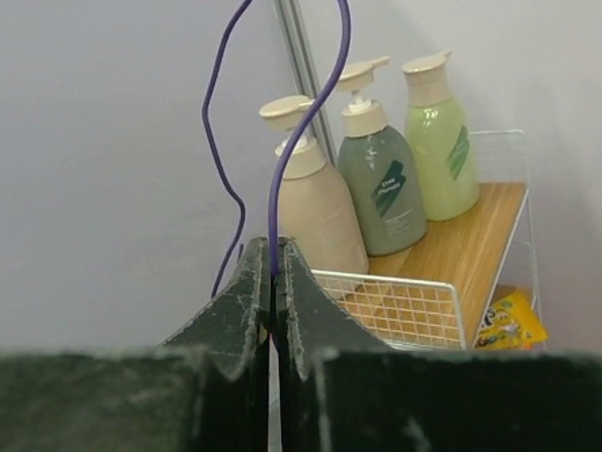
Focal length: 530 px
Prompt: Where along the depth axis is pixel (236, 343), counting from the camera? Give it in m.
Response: 0.081 metres

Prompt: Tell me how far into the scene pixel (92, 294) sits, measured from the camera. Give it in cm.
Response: 79.8 centimetres

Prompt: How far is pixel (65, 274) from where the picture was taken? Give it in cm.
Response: 76.3 centimetres

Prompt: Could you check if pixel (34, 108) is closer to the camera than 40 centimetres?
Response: No

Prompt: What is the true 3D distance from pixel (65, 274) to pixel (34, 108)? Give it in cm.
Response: 24.0 centimetres

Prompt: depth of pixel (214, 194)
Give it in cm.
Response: 90.6 centimetres

